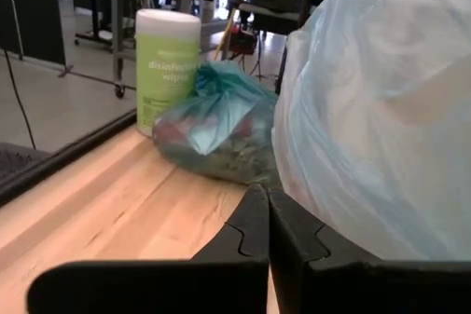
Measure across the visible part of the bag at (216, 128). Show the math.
True size ≈ 19.3 cm
Edge pixels: (216, 62), (216, 177)
Size in pixels = 177 - 62 = 115 px
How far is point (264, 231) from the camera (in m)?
0.07
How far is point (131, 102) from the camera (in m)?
2.74
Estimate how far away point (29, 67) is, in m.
3.12
